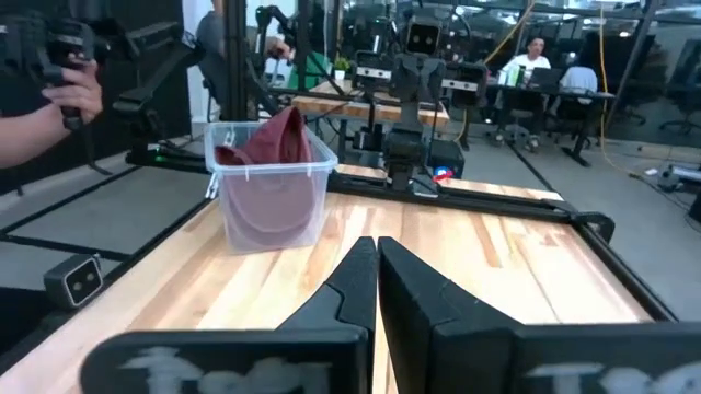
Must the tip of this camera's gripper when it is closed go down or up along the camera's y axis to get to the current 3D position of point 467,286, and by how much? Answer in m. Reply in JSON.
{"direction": "down", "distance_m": 0.115}

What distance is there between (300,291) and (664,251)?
123.06 inches

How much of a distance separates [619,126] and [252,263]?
5543 mm

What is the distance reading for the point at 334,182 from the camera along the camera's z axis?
79.9 centimetres

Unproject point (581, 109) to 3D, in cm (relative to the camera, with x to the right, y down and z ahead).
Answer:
(288.1, -107.5, 437.4)

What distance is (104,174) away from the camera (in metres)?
2.946

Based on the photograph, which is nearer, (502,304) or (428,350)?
(428,350)

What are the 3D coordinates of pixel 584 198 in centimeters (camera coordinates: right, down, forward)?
(221.0, 1.8, 331.2)

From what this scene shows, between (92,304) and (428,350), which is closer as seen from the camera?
(428,350)

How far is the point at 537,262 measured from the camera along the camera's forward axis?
0.605 m

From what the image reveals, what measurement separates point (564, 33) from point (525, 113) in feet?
3.328

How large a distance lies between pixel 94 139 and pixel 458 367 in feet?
12.277

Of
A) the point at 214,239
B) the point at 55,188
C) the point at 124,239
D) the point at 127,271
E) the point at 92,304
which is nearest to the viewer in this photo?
the point at 92,304

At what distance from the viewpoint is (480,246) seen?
63.6 cm

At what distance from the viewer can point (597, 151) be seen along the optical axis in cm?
478.2

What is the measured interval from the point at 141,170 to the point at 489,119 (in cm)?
412.0

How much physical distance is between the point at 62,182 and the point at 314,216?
3054 mm

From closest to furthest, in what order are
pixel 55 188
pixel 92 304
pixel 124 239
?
pixel 92 304 < pixel 124 239 < pixel 55 188

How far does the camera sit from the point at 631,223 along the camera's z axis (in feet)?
9.538

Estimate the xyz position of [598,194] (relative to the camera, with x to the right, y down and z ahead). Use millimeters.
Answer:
(2422, -24, 3420)

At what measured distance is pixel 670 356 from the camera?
3.5cm

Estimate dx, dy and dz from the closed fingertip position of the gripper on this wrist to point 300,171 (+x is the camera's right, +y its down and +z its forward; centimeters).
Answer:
(-8.2, -5.6, 42.1)

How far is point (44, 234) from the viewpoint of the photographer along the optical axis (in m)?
2.095

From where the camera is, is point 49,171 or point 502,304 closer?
point 502,304

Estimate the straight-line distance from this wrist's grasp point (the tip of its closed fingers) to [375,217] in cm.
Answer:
59.8

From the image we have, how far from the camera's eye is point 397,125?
74.7 centimetres

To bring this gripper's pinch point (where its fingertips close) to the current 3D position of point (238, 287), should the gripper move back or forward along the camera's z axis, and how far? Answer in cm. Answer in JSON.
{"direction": "forward", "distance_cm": 37.6}
